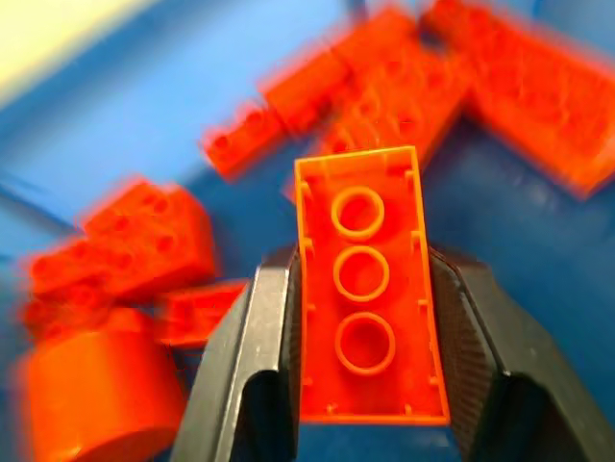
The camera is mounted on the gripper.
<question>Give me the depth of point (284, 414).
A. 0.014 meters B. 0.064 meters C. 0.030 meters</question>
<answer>B. 0.064 meters</answer>
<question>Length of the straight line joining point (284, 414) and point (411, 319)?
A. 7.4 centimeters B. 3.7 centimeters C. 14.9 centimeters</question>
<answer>B. 3.7 centimeters</answer>
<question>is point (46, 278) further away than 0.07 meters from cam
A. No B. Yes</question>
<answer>B. Yes</answer>
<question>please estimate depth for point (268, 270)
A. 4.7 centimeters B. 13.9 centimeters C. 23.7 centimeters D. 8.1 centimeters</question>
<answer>D. 8.1 centimeters</answer>
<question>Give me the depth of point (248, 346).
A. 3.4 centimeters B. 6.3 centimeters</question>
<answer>B. 6.3 centimeters</answer>
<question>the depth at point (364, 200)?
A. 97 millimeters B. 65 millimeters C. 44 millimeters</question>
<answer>A. 97 millimeters</answer>
